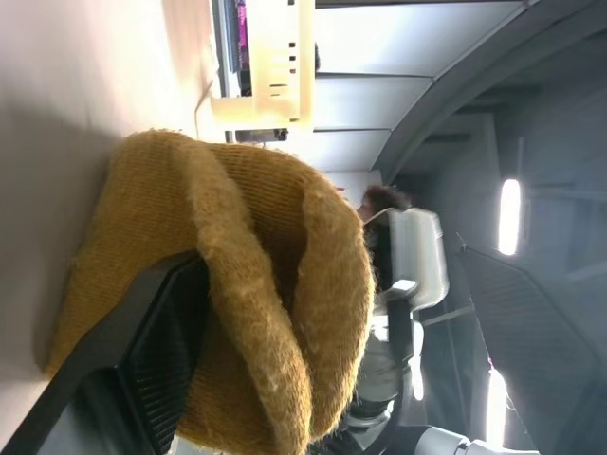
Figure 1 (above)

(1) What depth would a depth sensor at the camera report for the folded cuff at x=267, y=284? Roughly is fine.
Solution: roughly 3 inches
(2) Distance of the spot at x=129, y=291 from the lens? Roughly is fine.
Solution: roughly 3 inches
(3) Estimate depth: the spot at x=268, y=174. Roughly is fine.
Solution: roughly 4 inches
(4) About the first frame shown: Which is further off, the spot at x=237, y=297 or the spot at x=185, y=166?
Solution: the spot at x=185, y=166
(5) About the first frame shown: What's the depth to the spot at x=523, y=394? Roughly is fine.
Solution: roughly 3 inches
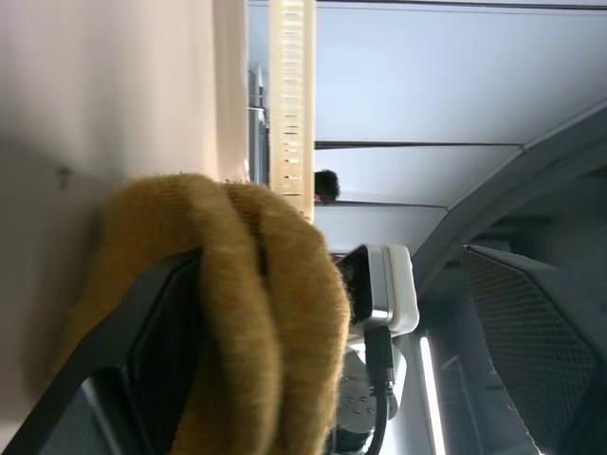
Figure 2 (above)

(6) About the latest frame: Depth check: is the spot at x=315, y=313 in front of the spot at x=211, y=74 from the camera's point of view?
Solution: yes
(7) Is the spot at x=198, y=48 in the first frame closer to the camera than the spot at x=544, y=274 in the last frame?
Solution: no
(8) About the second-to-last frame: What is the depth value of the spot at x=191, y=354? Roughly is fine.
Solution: roughly 3 inches
